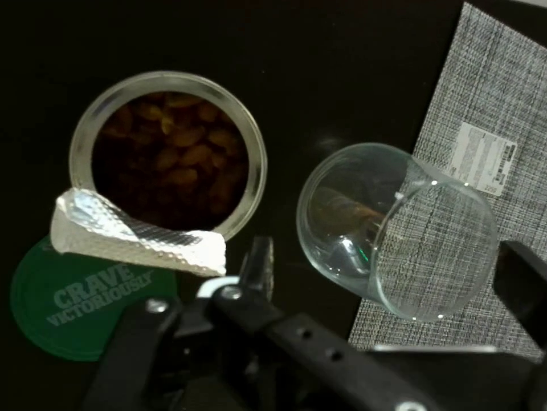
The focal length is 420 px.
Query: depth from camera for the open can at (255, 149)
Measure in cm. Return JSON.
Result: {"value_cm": 20.2}
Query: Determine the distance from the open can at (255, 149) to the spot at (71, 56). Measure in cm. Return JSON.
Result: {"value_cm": 11.2}
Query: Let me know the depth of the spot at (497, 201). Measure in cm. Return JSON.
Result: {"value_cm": 32.6}
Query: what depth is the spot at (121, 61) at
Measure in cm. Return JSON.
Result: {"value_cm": 23.4}
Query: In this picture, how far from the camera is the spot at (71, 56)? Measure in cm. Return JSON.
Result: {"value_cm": 22.7}
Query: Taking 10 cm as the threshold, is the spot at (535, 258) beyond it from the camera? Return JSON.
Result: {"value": true}
